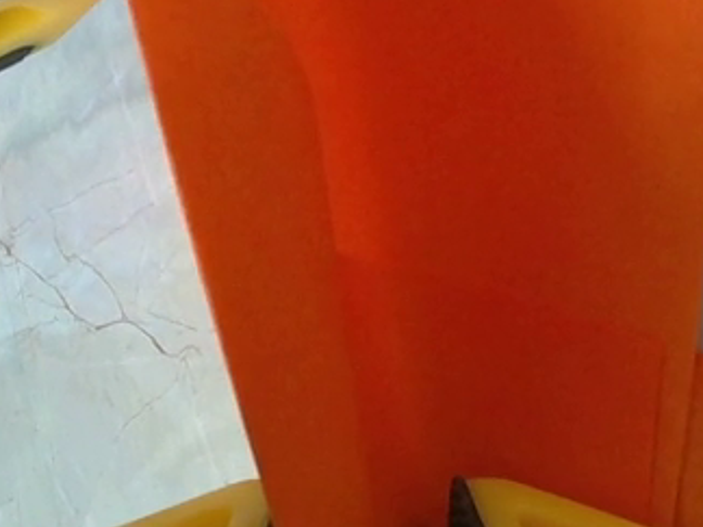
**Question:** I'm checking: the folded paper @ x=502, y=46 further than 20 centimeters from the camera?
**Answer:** Nope.

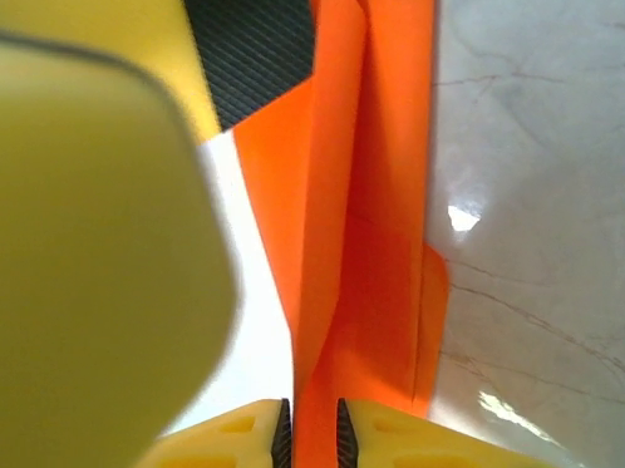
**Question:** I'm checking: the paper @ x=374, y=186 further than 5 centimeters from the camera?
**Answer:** Yep.

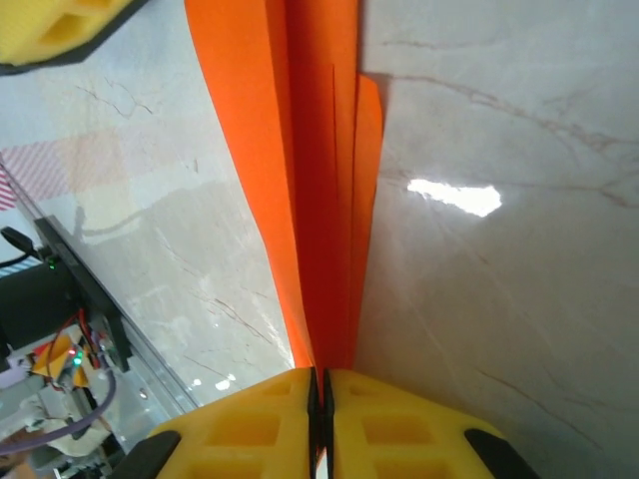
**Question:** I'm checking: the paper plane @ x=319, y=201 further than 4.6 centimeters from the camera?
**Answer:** Yep.

